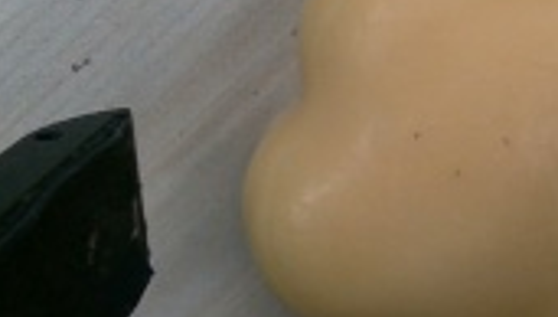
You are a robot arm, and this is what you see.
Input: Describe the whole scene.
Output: A smooth, slightly shiny pale orange object with rounded lobes fills the right side of the view, with a few small dark specks on it. It is on a light grey, faintly streaked surface. A black, angular gripper finger reaches in from the lower left.
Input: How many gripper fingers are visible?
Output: One gripper finger is visible.
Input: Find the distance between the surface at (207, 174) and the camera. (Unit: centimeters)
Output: Approx. 11.8 cm.
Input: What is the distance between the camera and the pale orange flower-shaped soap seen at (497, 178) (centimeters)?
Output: Approx. 7.6 cm.
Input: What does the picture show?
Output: A blurry close-up shows a smooth, rounded, pale orange object on a greyish surface, with a dark gripper finger at the left edge.
